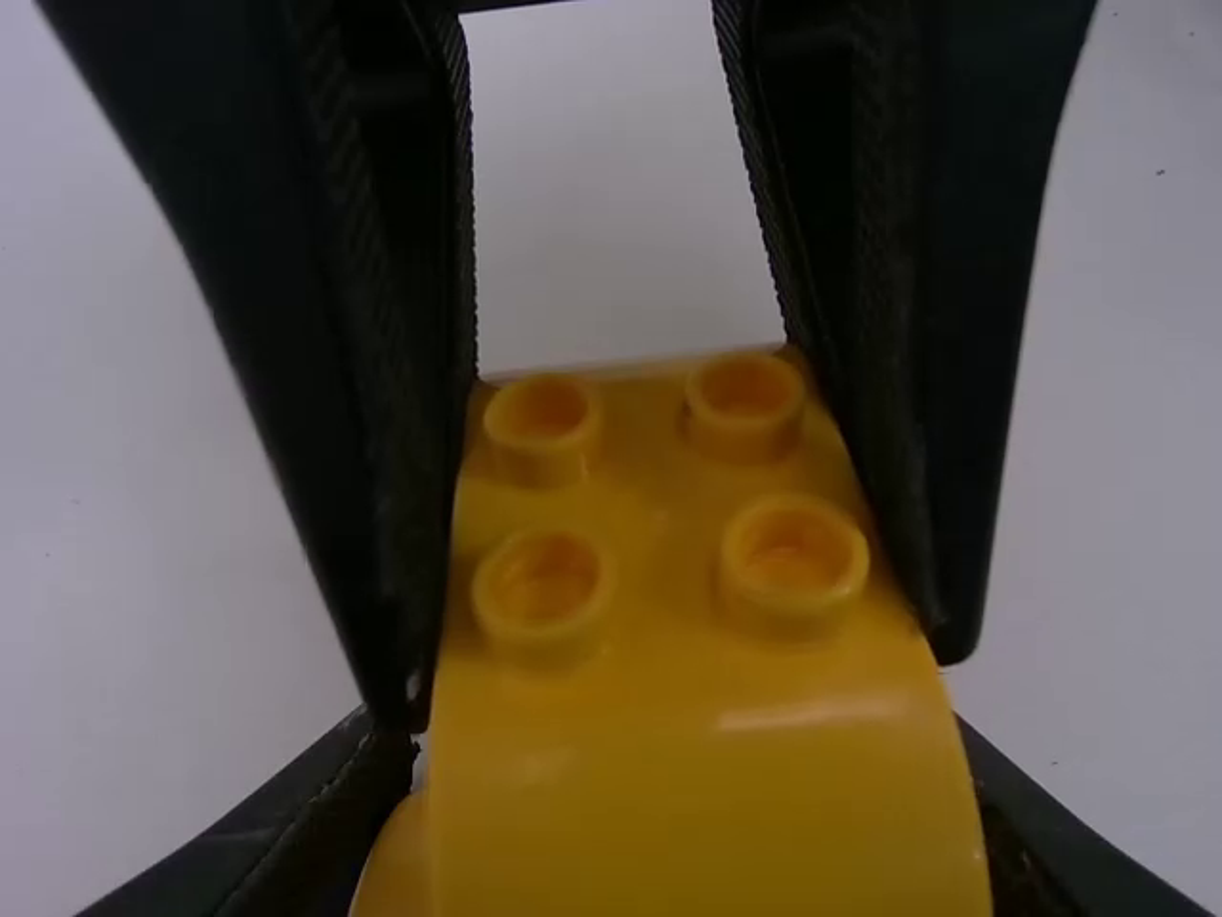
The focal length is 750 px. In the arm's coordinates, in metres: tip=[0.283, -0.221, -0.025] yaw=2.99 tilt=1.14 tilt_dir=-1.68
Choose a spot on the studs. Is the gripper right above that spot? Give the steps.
Studs: pixel (795, 554)
Going straight down, the gripper lands at: (631, 736)
Offset right in the image: about 0.017 m
Offset up in the image: about -0.003 m
Image right, in the arm's axes = (cos(yaw), sin(yaw)) = (cos(2.99), sin(2.99)) = (-0.989, 0.151)
Image up, in the arm's axes = (-sin(yaw), cos(yaw)) = (-0.151, -0.989)
Move = offset right * image right + offset up * image up = 0.017 * (-0.989, 0.151) + (-0.003) * (-0.151, -0.989) = (-0.016, 0.006) m
New position = tip + move = (0.283, -0.221) + (-0.016, 0.006) = (0.267, -0.215) m
Length of the move = sqrt((-0.016)^2 + 0.006^2) = 0.017 m
Lined up (within 0.02 m)? 0.017 < 0.02, so yes
